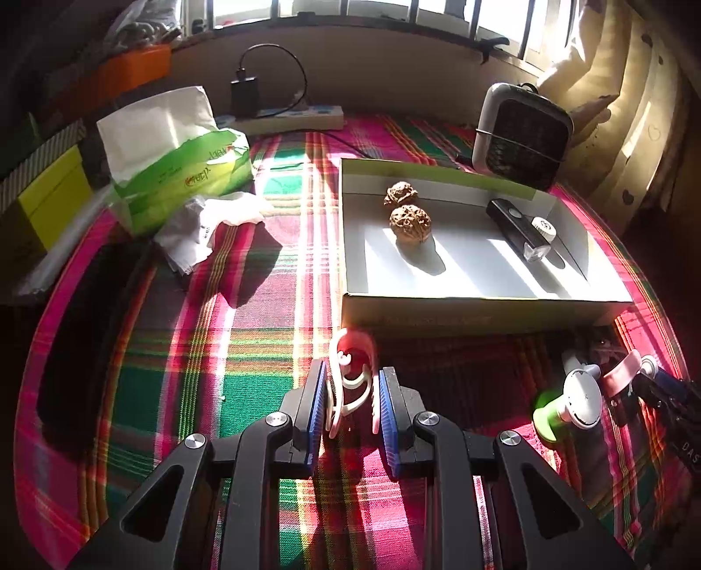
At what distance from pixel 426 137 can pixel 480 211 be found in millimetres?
225

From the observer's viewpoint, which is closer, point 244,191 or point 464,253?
point 464,253

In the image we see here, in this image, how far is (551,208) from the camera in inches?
8.91

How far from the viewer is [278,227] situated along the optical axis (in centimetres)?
19.5

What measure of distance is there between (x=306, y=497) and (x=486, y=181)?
0.272 m

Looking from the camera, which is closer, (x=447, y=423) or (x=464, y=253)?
(x=447, y=423)

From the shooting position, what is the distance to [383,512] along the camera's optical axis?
0.294ft

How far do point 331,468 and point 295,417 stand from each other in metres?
0.044

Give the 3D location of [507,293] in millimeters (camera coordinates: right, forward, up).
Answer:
(111, 168, 3)

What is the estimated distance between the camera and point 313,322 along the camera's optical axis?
0.146 m

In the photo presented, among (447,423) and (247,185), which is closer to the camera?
(447,423)

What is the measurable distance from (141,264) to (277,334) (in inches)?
5.37

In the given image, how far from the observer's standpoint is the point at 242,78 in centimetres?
28.8

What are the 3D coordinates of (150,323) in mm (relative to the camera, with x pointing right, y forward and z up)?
(-126, 138, -16)

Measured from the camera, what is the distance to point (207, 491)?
0.052 meters

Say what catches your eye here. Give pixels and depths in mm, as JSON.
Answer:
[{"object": "curly pink plastic clip", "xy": [351, 386], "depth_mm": 111}]

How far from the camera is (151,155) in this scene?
16.7 cm

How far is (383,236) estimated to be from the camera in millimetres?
191
